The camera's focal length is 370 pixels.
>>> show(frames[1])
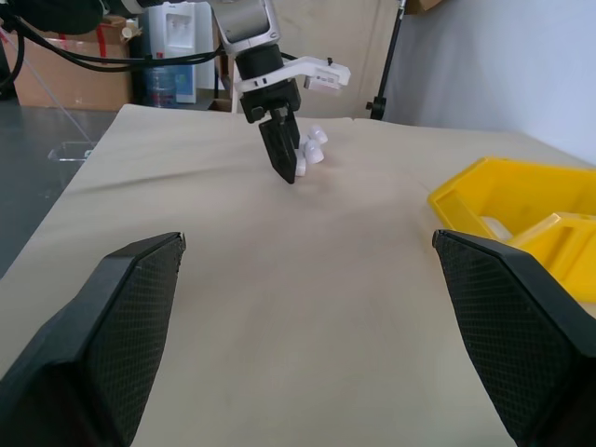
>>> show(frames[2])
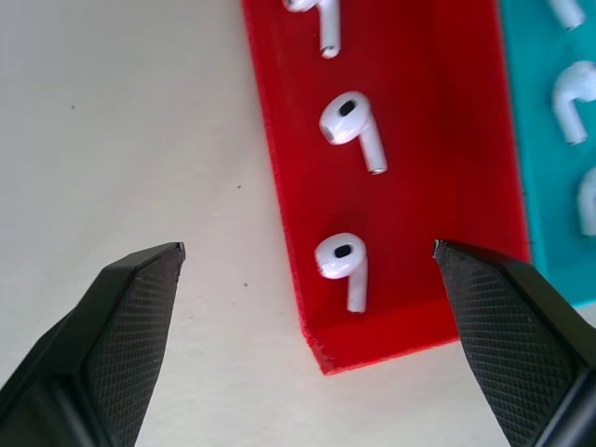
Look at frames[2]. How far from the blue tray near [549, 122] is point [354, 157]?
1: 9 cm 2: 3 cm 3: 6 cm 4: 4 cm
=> 1
